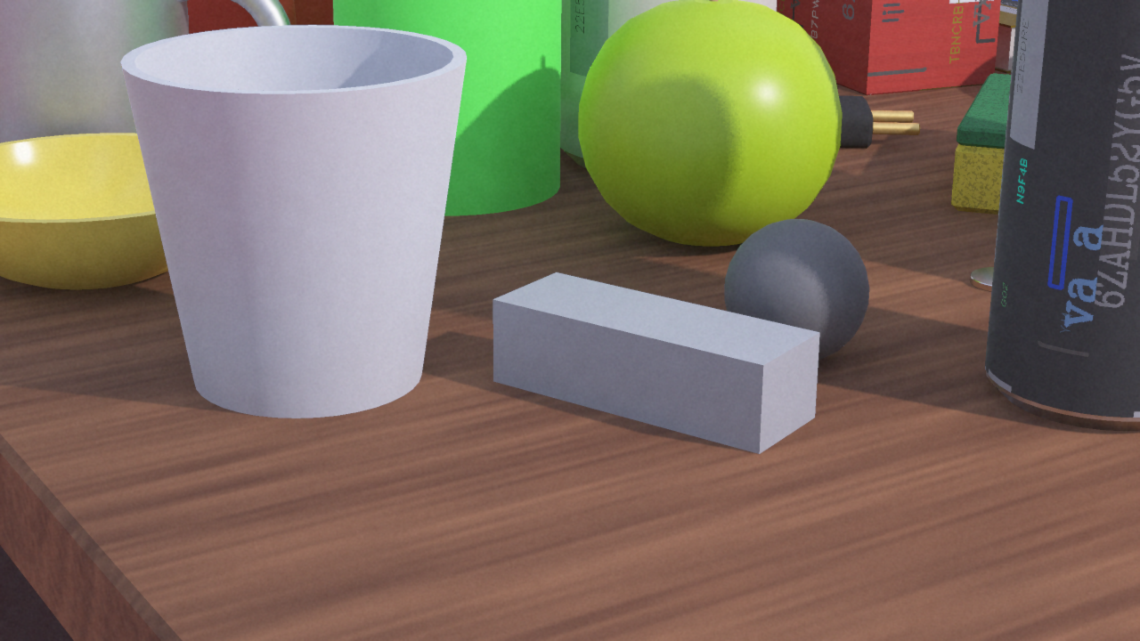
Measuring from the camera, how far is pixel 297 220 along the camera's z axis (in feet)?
1.304

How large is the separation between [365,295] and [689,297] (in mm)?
121

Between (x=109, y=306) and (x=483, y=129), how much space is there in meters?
0.135

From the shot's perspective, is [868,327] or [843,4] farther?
[843,4]

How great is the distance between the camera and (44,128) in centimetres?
56.4

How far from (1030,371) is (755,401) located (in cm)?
6.7

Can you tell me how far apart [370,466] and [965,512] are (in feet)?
0.412

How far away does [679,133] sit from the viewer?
20.02 inches

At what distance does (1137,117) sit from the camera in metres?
0.390

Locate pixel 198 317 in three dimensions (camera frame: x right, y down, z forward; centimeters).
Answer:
(-8.4, -0.1, 41.8)

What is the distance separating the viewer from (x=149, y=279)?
1.688ft

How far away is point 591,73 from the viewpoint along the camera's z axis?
1.755 ft

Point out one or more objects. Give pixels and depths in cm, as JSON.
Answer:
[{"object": "bowl", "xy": [77, 192], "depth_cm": 55.3}, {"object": "block", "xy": [657, 360], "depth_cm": 41.3}]

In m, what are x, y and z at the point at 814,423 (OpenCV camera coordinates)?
(0.056, 0.023, 0.421)

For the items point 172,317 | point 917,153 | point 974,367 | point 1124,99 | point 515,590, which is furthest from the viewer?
point 917,153

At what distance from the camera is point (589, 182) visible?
2.015ft

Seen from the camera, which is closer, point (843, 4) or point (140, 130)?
point (140, 130)

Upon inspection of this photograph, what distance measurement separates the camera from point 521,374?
438 mm
